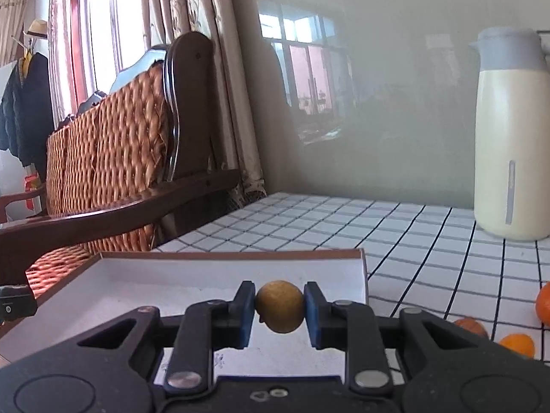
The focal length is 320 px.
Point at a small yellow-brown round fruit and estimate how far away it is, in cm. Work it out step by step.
Position in the image: (278, 304)
Edge pixels: (279, 280), (279, 333)
Size in the image = 333 − 280 = 53 px
Physical size ≈ 2.1 cm
Distance = focal length × physical size ÷ size in the image = 320 × 2.1 ÷ 53 = 12.7 cm
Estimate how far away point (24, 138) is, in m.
1.564
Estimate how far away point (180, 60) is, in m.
0.606
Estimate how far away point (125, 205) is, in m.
0.504
